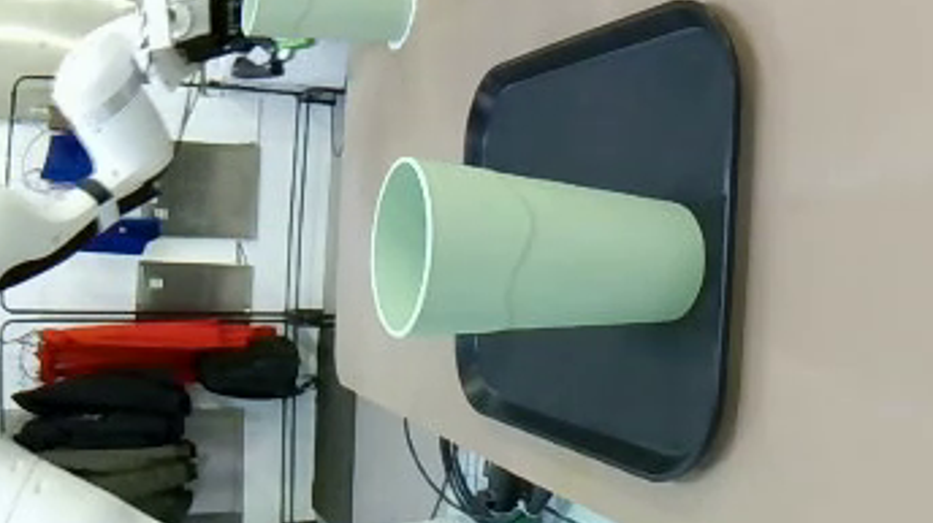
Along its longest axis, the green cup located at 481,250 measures 17.2 centimeters.
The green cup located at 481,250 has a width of 7.1 centimeters.
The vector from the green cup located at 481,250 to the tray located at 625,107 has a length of 18.9 centimeters.
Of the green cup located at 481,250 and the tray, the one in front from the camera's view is the green cup.
